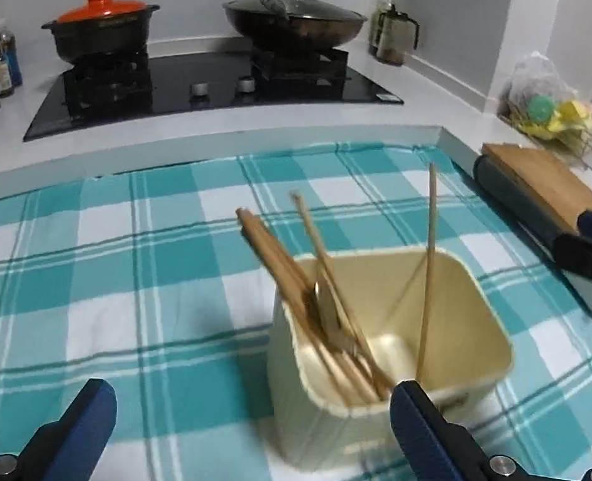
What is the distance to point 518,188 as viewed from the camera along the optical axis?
0.565 meters

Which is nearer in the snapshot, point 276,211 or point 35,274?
point 35,274

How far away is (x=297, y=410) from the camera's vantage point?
0.765 feet

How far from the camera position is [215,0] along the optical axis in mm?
923

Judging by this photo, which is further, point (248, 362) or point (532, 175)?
point (532, 175)

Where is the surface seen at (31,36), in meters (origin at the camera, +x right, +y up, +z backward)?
(-0.686, 0.585, -0.764)

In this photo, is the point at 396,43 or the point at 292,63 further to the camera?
the point at 396,43

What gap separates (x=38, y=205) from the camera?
1.594ft

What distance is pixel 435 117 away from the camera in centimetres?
76.0

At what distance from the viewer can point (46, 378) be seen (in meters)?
0.299

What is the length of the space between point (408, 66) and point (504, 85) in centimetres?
34.8

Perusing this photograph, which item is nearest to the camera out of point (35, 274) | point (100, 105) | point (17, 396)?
point (17, 396)

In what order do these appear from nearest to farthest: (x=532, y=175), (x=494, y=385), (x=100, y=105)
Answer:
(x=494, y=385) → (x=532, y=175) → (x=100, y=105)

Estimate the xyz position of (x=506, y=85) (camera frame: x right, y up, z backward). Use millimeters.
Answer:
(535, 398, -818)

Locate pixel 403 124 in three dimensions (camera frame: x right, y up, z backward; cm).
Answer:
(20.7, 22.1, -69.7)

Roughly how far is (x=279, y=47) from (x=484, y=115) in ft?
1.677

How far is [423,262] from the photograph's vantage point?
0.320 metres

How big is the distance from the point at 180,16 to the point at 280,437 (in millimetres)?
1055

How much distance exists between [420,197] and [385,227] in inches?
4.69

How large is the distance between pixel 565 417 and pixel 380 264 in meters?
0.299

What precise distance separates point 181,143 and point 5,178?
290 millimetres

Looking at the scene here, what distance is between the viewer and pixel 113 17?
1.918 feet

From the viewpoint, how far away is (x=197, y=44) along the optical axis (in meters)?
0.974
